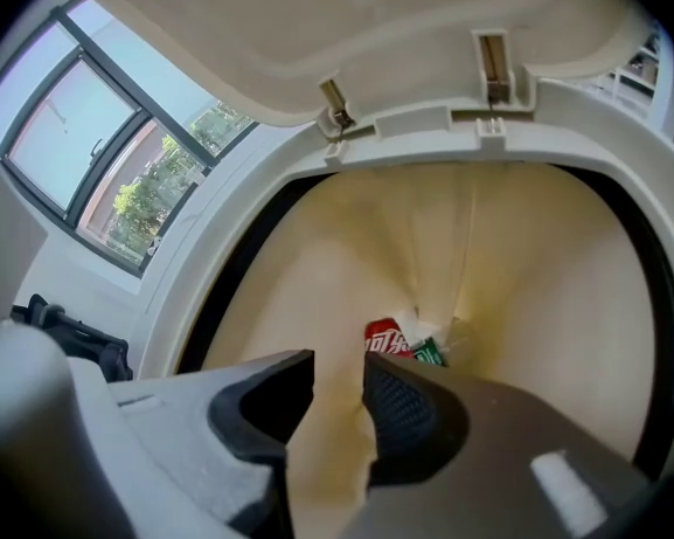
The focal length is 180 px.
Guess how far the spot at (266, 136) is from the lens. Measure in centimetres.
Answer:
95.9 cm
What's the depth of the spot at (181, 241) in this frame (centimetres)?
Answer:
80.6 cm
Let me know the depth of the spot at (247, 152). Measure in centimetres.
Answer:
91.6 cm
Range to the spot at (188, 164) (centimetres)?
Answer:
89.5 cm
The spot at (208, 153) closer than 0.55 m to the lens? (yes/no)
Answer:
no
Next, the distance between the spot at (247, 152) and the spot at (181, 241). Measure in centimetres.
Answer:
67.1 cm
